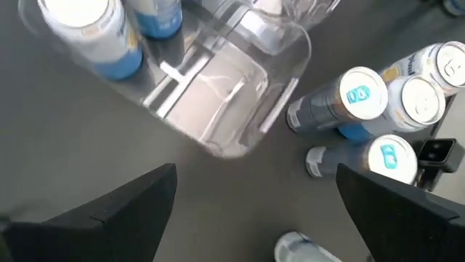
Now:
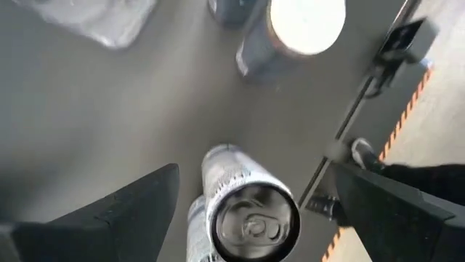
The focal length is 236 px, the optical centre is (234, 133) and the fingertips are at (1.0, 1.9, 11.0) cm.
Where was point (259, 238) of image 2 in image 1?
out of view
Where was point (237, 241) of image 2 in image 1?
out of view
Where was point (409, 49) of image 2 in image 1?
[445, 162]
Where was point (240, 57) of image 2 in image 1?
[314, 160]
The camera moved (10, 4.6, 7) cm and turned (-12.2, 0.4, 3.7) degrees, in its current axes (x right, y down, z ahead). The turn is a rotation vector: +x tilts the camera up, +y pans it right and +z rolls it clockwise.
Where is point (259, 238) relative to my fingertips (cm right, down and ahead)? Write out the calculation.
Match in image 1: out of view, so can't triangulate
Depth by eye ≈ 12.3 cm
Right of the camera = (x - centre x) × depth / focal length = (259 - 234) × 12.3 / 236 = 1.3 cm
Down from the camera = (y - centre y) × depth / focal length = (238 - 133) × 12.3 / 236 = 5.5 cm
From the fingertips = (right, down, depth) - fingertips = (1.3, 5.5, 12.3) - (1.0, 1.9, 11.0) = (0.3, 3.6, 1.3) cm
Would closing now pinch that exact spot? no
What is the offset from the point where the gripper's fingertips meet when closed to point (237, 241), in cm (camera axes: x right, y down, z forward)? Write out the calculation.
Match in image 1: out of view, so can't triangulate
Depth by eye ≈ 12.1 cm
Right of the camera = (x - centre x) × depth / focal length = (237 - 234) × 12.1 / 236 = 0.2 cm
Down from the camera = (y - centre y) × depth / focal length = (241 - 133) × 12.1 / 236 = 5.5 cm
From the fingertips = (right, down, depth) - fingertips = (0.2, 5.5, 12.1) - (1.0, 1.9, 11.0) = (-0.8, 3.6, 1.1) cm
Would closing now pinch that exact spot? no
